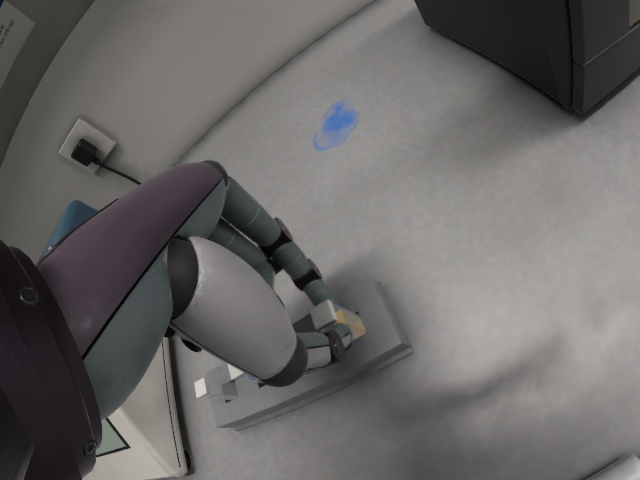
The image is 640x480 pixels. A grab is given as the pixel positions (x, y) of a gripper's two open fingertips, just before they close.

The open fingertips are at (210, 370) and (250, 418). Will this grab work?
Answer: Yes

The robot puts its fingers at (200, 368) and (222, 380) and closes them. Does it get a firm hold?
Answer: No

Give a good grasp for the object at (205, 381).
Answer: [[216, 397], [243, 383]]

